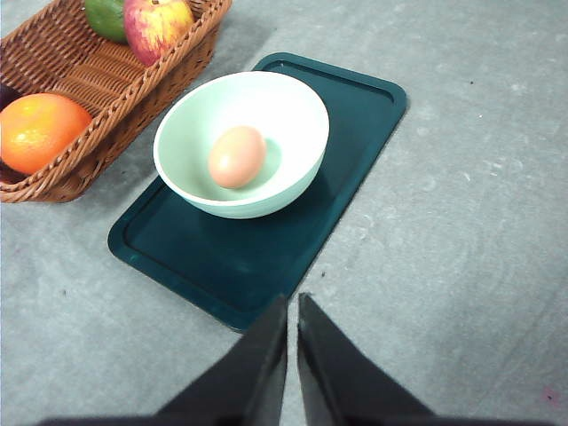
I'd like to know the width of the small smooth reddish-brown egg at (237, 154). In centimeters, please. 4.6 centimetres
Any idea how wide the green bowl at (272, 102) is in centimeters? 13.0 centimetres
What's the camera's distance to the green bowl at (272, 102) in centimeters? 33.9 centimetres
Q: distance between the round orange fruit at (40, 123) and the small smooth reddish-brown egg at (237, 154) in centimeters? 16.3 centimetres
